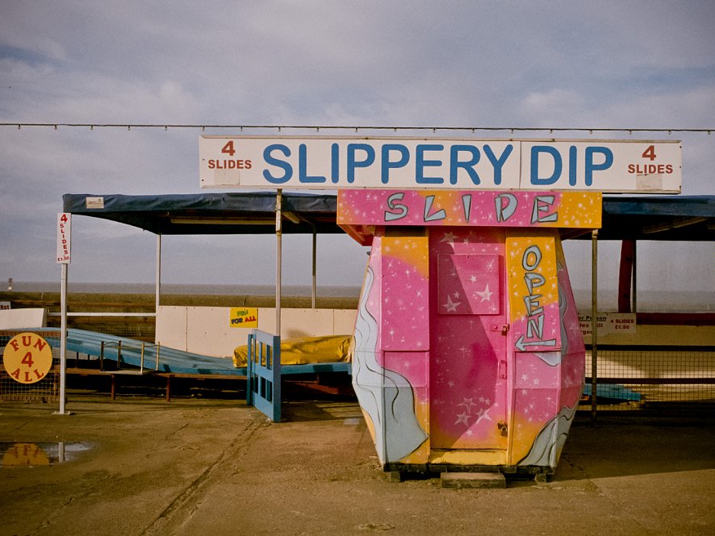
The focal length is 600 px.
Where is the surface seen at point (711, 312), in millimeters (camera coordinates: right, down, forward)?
(7216, 898, 12079)

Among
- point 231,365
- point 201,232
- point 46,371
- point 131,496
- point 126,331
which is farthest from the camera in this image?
point 126,331

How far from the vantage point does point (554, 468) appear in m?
5.97

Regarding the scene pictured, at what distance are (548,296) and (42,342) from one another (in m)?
7.56

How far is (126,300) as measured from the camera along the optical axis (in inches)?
1987

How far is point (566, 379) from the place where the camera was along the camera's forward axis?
5838 mm

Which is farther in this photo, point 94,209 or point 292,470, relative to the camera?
point 94,209

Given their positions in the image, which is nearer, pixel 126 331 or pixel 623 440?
pixel 623 440

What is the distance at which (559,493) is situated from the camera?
5705mm

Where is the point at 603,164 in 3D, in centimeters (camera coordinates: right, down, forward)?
(329, -139, 796)

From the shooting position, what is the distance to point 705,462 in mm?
6744

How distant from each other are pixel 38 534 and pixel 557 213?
208 inches

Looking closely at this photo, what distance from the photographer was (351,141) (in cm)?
815

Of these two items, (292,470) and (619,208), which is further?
(619,208)

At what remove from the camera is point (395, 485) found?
233 inches

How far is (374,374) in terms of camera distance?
5.92m

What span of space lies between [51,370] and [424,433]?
7.37 meters

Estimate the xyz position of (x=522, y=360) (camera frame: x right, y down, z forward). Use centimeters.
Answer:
(160, 89, 579)

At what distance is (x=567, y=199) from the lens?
19.4ft

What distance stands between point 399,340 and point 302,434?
114 inches

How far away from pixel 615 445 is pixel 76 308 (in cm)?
3325

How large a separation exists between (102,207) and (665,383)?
31.0ft

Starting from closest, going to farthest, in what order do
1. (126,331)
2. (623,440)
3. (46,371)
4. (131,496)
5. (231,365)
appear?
1. (131,496)
2. (623,440)
3. (46,371)
4. (231,365)
5. (126,331)
